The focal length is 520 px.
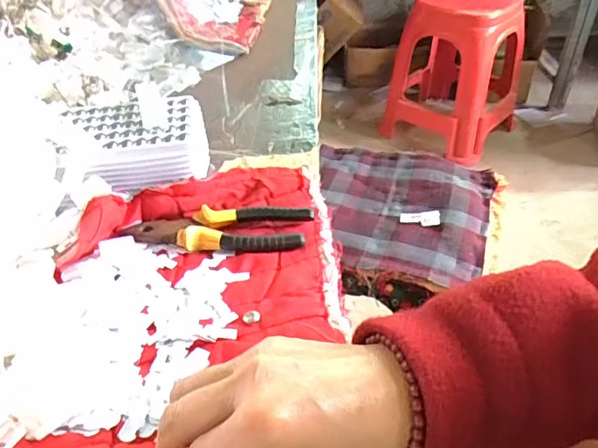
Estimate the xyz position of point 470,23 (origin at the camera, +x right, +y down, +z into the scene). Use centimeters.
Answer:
(52.8, -61.5, 159.5)

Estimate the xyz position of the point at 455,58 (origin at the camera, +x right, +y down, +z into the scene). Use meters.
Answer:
(0.572, -0.606, 1.903)

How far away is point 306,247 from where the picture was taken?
0.401m

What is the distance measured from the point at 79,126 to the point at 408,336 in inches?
13.35

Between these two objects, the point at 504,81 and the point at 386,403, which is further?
the point at 504,81

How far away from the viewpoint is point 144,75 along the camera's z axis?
0.652 m

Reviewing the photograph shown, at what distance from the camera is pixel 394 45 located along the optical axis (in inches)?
85.14

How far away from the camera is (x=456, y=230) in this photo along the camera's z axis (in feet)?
2.471

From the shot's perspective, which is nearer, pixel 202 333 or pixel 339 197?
pixel 202 333

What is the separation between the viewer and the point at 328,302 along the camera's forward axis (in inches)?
14.34

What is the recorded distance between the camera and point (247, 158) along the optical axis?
51.7 cm

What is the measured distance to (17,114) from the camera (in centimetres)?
54.9

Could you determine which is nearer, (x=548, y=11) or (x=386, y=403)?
(x=386, y=403)

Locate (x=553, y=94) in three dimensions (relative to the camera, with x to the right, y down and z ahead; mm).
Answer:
(982, -500, 2003)

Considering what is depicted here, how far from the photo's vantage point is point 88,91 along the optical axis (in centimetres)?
57.5

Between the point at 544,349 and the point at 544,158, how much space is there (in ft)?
5.422

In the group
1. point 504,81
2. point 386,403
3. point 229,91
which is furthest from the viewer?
point 504,81

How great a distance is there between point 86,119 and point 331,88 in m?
1.937

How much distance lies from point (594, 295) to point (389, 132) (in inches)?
64.09

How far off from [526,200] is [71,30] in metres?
1.380

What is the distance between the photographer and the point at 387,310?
2.421 ft

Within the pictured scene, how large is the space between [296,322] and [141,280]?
121 mm

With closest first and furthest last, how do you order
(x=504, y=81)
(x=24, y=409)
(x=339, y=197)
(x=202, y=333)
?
(x=24, y=409) → (x=202, y=333) → (x=339, y=197) → (x=504, y=81)
